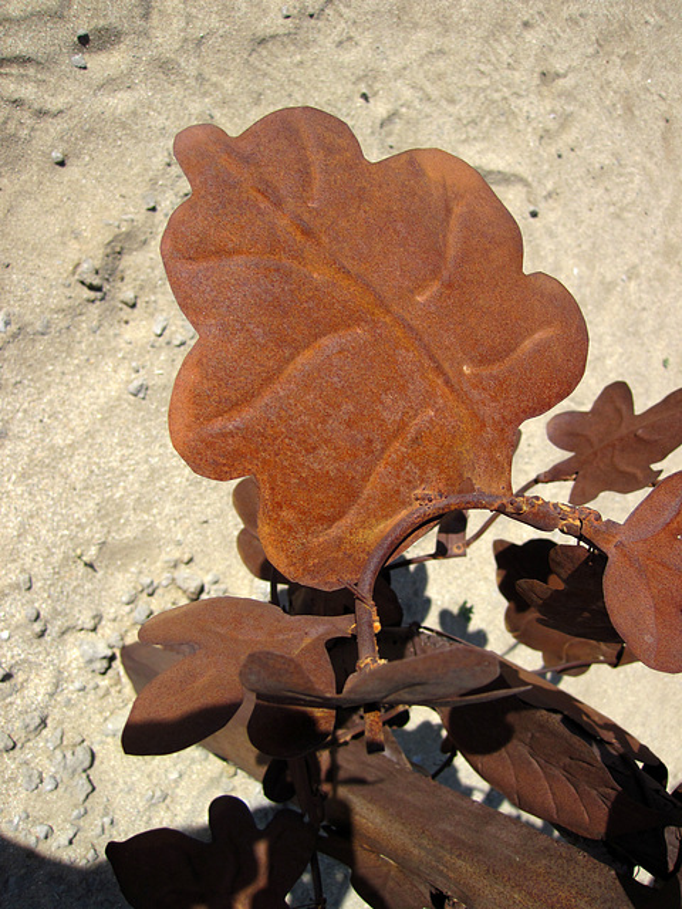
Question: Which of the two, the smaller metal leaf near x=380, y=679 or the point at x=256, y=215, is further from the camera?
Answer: point at x=256, y=215

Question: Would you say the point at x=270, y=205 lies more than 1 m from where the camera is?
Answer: No.

